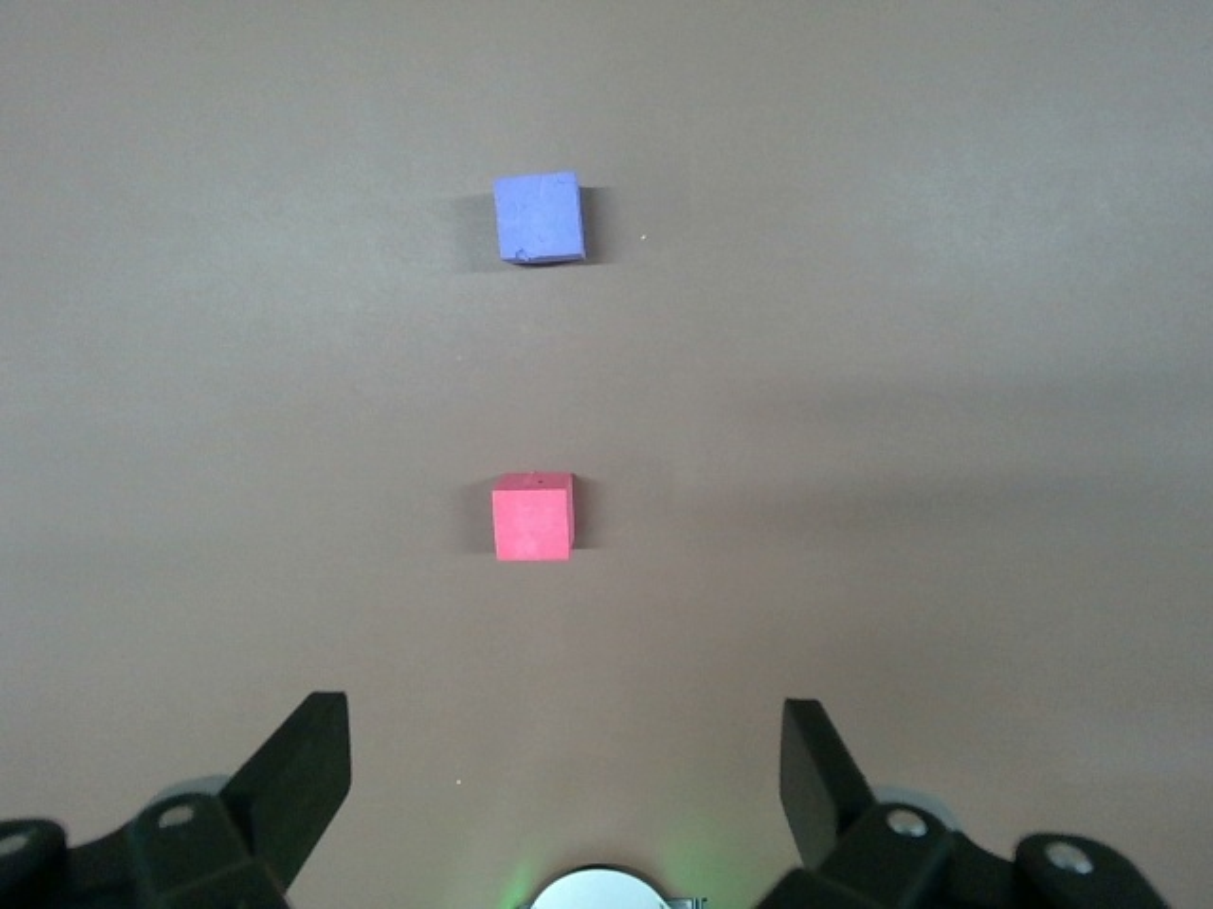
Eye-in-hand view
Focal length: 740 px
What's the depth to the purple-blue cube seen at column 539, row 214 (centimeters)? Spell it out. Fifty-four centimetres
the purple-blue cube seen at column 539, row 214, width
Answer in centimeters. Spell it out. Six centimetres
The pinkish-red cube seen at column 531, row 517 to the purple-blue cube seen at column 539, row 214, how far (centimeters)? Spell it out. Twenty-three centimetres
